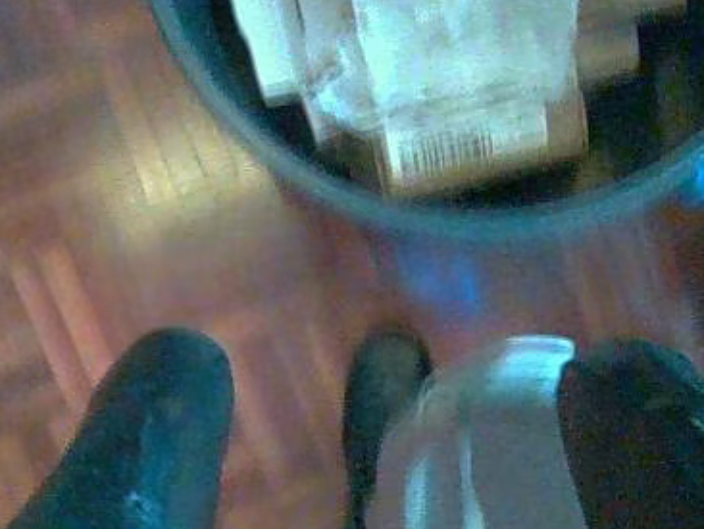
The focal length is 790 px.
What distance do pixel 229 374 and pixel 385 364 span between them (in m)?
0.517

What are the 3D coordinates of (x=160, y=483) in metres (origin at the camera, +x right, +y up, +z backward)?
(-0.017, -0.019, -0.067)

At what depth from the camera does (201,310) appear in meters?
0.630

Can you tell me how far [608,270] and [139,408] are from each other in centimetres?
59.1

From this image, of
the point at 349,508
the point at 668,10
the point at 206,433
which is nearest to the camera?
the point at 206,433

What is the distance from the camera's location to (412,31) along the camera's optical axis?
42.9 cm

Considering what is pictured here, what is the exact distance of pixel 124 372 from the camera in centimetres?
8.4

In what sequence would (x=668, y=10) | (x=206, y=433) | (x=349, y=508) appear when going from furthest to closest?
(x=349, y=508) → (x=668, y=10) → (x=206, y=433)

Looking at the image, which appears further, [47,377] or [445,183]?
[47,377]

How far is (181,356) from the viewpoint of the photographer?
3.47 inches

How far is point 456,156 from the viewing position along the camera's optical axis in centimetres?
45.6

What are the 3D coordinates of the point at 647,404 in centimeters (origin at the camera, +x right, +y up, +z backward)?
(3.0, -1.5, -7.9)

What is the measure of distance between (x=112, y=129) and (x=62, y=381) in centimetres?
21.0

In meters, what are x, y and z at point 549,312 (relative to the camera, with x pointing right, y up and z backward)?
(0.157, -0.039, -0.624)

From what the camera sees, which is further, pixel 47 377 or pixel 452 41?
pixel 47 377

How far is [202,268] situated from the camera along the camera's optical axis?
0.630 m

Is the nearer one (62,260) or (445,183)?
(445,183)

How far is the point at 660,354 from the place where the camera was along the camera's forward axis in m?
0.090

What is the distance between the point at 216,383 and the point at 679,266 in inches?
23.45

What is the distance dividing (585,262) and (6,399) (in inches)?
19.14

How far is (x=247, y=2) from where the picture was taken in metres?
0.434

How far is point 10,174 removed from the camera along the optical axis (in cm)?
62.7

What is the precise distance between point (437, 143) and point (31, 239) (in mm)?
360
